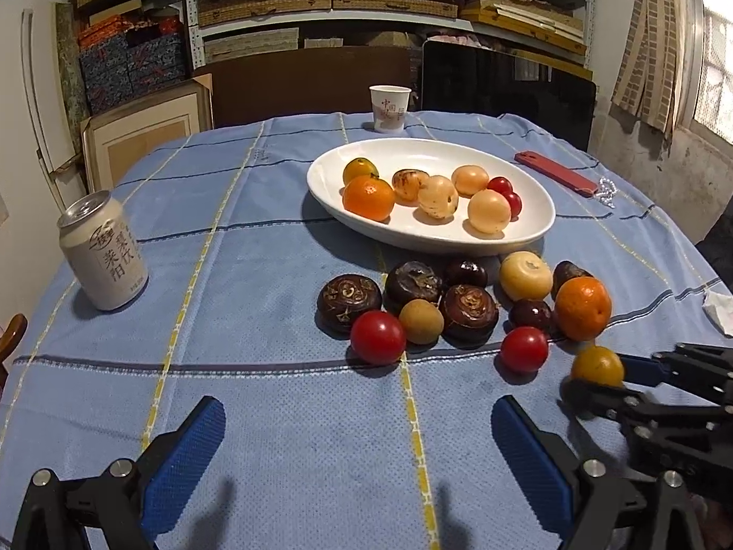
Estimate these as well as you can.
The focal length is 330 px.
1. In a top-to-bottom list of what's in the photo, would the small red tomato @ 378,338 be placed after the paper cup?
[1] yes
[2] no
[1]
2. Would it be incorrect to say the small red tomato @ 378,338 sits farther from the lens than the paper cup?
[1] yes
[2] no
[1]
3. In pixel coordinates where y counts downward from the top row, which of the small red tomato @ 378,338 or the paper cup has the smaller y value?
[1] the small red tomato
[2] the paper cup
[2]
